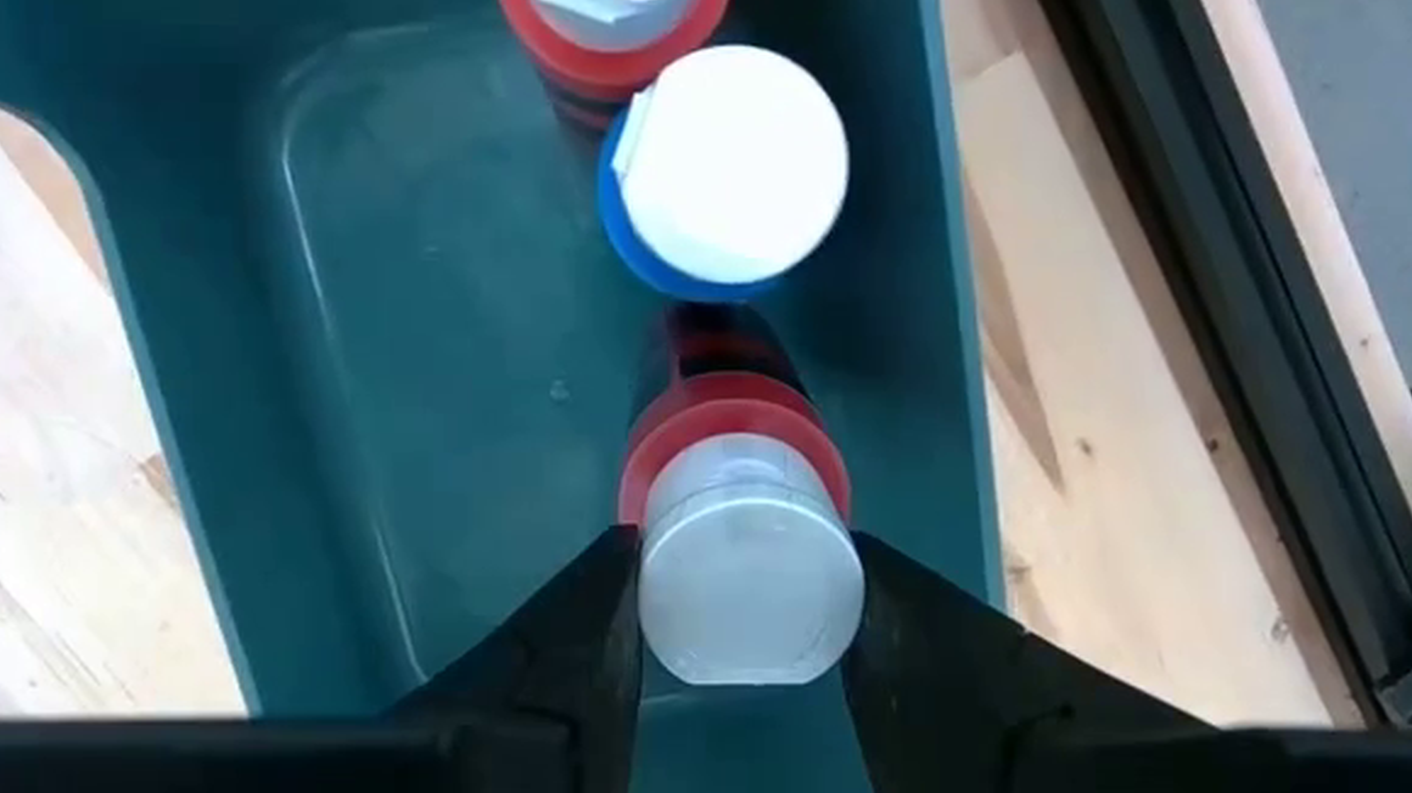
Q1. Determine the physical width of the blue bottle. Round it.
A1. 3cm

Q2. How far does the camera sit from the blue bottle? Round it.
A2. 9cm

